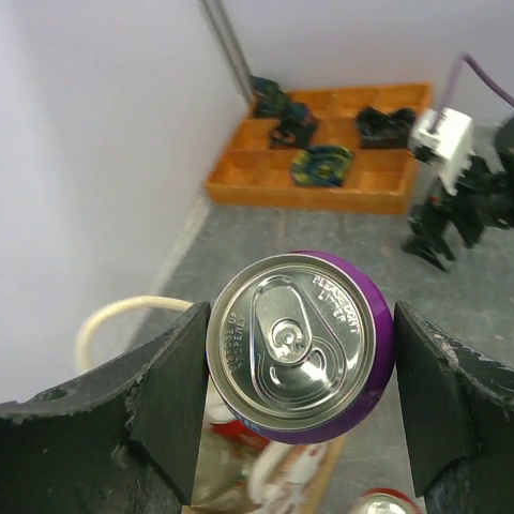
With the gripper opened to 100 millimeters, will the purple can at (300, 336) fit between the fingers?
Yep.
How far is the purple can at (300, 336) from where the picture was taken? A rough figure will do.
It's about 5 inches away.
